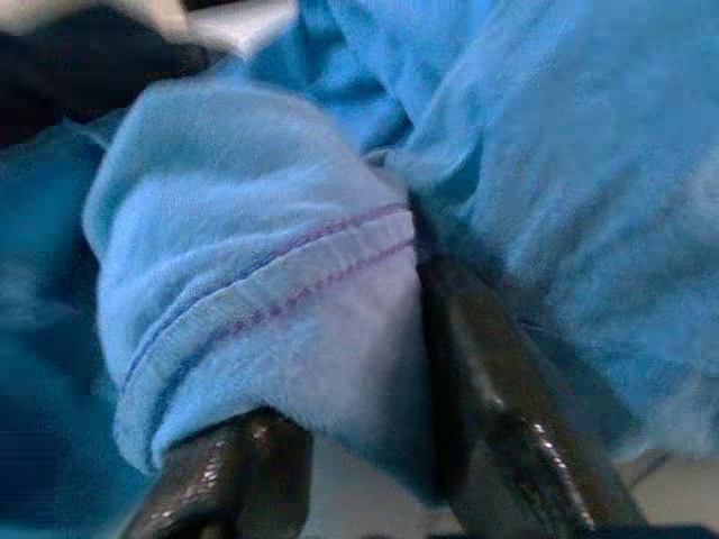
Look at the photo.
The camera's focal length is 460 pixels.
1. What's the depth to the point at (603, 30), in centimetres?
7
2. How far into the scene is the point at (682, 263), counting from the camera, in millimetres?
70
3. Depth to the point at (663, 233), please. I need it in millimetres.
71
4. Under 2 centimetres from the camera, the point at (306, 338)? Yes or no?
no
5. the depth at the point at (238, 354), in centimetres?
6
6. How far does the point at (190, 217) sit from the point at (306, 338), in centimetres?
3
